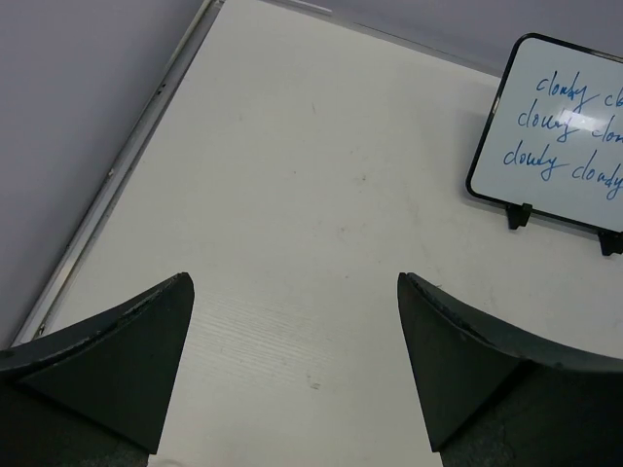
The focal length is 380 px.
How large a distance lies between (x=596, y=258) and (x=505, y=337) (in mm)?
578

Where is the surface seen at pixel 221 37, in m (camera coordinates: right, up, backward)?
(-0.138, 0.313, -0.593)

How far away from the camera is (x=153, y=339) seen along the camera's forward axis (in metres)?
0.11

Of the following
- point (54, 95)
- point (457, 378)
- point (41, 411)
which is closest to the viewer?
point (41, 411)

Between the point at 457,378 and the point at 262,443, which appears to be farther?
the point at 262,443

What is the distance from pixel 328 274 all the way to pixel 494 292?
0.22 m

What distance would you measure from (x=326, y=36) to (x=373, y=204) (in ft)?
1.03

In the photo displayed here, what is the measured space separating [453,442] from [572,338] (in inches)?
19.50

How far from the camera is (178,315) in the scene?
0.438ft

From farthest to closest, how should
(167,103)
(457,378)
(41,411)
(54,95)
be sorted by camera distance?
(167,103)
(54,95)
(457,378)
(41,411)

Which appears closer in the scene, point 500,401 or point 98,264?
point 500,401

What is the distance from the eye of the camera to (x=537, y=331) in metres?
0.48

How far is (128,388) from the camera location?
9.8 centimetres

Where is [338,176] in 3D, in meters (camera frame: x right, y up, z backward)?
(0.039, 0.084, -0.526)

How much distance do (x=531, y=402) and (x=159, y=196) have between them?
47.9 centimetres

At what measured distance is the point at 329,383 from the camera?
1.379ft

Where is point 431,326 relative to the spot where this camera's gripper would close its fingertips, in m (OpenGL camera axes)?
(0.041, -0.009, 0.038)

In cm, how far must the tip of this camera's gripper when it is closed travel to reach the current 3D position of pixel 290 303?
30.6

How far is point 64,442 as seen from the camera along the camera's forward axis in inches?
2.92

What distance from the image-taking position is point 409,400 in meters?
0.42

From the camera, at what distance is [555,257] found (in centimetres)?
52.6

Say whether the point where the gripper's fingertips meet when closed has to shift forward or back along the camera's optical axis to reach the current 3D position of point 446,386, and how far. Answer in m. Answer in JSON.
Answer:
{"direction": "back", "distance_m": 0.049}

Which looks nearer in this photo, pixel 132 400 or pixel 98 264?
pixel 132 400

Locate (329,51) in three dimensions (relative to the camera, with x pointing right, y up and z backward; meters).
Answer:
(0.032, 0.301, -0.614)

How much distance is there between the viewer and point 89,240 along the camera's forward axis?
452mm

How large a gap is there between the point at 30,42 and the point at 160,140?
183mm

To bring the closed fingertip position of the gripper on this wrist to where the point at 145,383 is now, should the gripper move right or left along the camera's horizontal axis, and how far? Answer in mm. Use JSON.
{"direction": "left", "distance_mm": 41}
